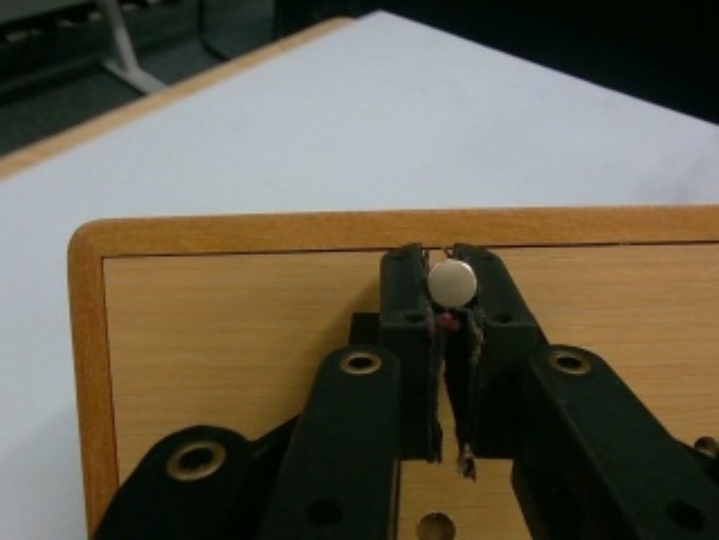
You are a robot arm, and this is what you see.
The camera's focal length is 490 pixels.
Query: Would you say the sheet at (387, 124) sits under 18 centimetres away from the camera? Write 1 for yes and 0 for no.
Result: 0
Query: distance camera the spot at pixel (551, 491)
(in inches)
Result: Approximately 2.6 inches.
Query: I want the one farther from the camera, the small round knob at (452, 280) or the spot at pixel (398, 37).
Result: That's the spot at pixel (398, 37).
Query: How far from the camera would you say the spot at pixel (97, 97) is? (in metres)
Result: 1.570 metres.
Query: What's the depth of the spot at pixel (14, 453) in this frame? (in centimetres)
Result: 20.0 centimetres, roughly.
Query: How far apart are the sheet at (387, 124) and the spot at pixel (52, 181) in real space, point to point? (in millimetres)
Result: It comes to 225 millimetres.
